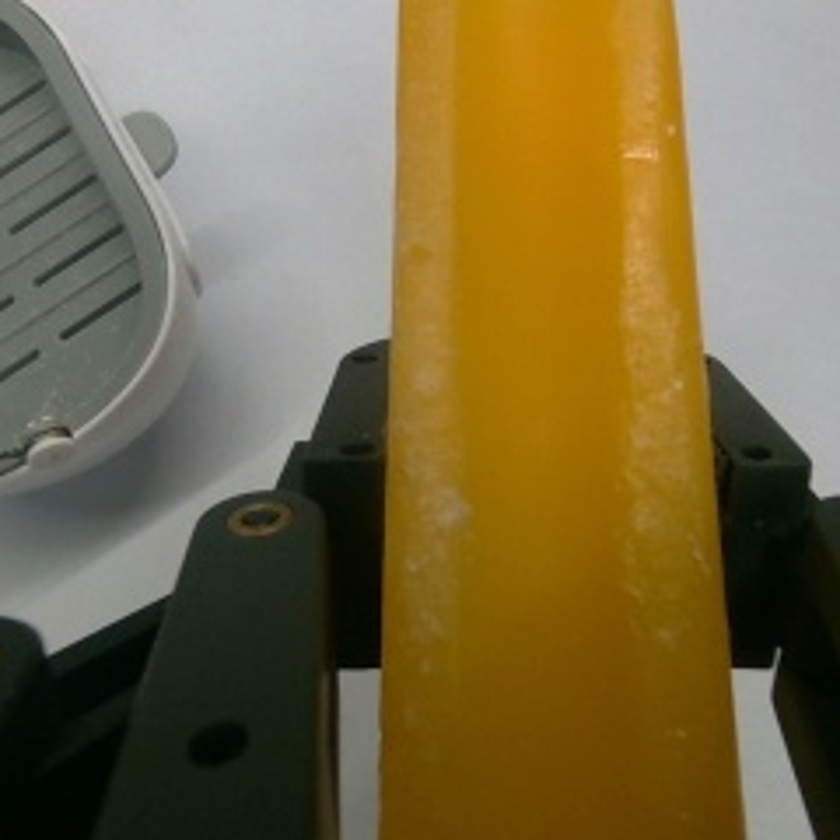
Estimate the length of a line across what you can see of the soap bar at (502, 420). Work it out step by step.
Real size ≈ 3.2 cm
Edges: (390, 420), (705, 420)
Apparent size = 705 − 390 = 315 px
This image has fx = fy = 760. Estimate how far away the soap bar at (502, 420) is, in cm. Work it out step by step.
Depth = focal length × real size / apparent size = 760 × 3.2 / 315 = 7.7 cm
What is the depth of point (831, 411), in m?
0.228
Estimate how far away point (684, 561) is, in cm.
7.2
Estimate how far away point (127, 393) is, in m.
0.159
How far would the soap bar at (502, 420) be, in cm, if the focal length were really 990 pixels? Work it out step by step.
Depth = focal length × real size / apparent size = 990 × 3.2 / 315 = 10.1 cm
